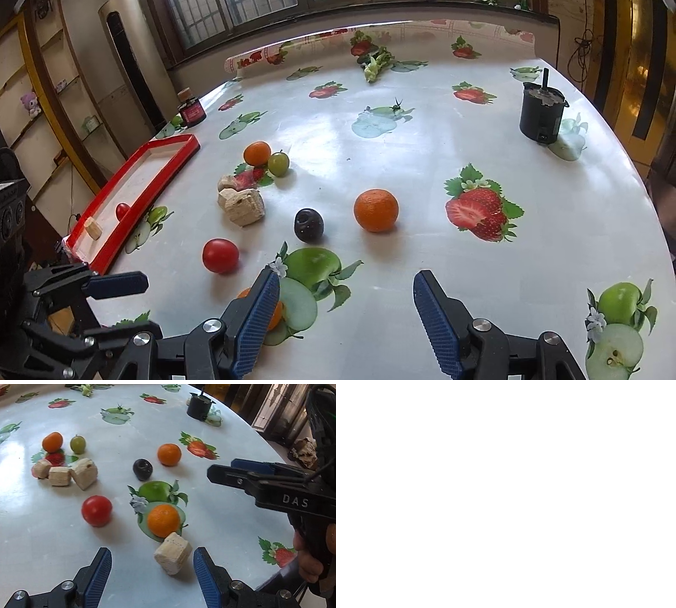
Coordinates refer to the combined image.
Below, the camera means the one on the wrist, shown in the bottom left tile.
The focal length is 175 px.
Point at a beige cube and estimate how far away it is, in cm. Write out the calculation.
Pixel: (173, 553)
Edge pixels: (162, 568), (185, 539)
Size in pixels = √((185 - 162)² + (568 - 539)²) = 37 px
Real size ≈ 3.5 cm
Distance from the camera = focal length × real size / size in pixels = 175 × 3.5 / 37 = 16.6 cm
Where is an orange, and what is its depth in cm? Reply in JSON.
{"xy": [163, 520], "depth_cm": 17.2}
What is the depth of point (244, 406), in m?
1.695
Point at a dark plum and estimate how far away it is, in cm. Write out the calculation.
Pixel: (142, 469)
Edge pixels: (137, 459), (148, 480)
Size in pixels = √((148 - 137)² + (480 - 459)²) = 24 px
Real size ≈ 3.0 cm
Distance from the camera = focal length × real size / size in pixels = 175 × 3.0 / 24 = 21.9 cm
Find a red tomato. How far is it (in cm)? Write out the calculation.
Pixel: (96, 510)
Edge pixels: (94, 527), (98, 495)
Size in pixels = √((98 - 94)² + (527 - 495)²) = 32 px
Real size ≈ 3.2 cm
Distance from the camera = focal length × real size / size in pixels = 175 × 3.2 / 32 = 17.5 cm
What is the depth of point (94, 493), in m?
0.207
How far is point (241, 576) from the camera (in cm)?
17.4
